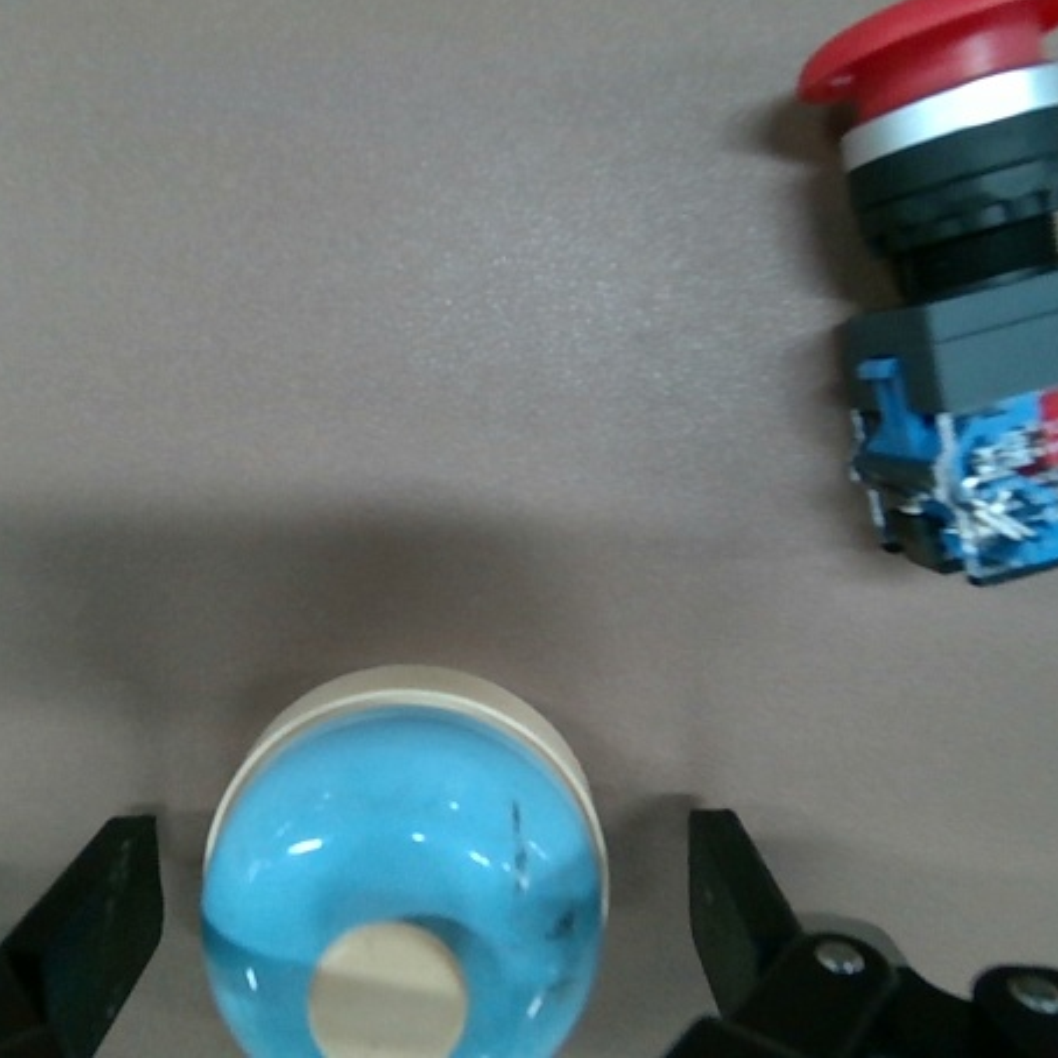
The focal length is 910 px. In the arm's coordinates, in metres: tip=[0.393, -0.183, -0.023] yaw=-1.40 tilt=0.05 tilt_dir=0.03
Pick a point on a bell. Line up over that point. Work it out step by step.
Bell: at (408, 849)
Spot straight below the gripper: (423, 830)
Offset right in the picture ≈ 0.000 m
Offset up in the picture ≈ 0.018 m, after correcting for the viewing angle (in raw pixels, the point is below the landing spot)
Picture right, in the arm's axes = (cos(yaw), sin(yaw)) = (cos(-1.40), sin(-1.40)) = (0.170, -0.985)
Picture up, in the arm's axes = (-sin(yaw), cos(yaw)) = (0.985, 0.170)
Move = offset right * picture right + offset up * picture up = 0.000 * (0.170, -0.985) + 0.018 * (0.985, 0.170) = (0.018, 0.003) m
Target = tip + move = (0.393, -0.183) + (0.018, 0.003) = (0.411, -0.180) m
Distance to move = sqrt(0.018^2 + 0.003^2) = 0.018 m
Lined up before the move (within 0.02 m)? 0.018 < 0.02, so yes
